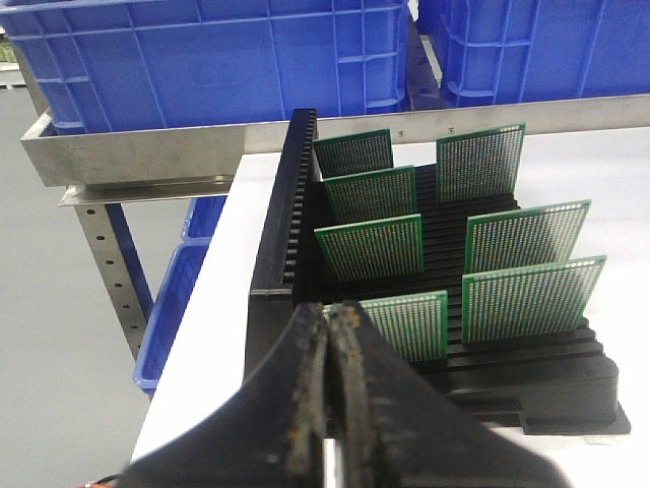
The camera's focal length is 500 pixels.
pixel column 104, row 85 distance to camera: 21.7 in
nearer the camera, pixel column 226, row 68 or the black rack @ column 279, row 218: the black rack @ column 279, row 218
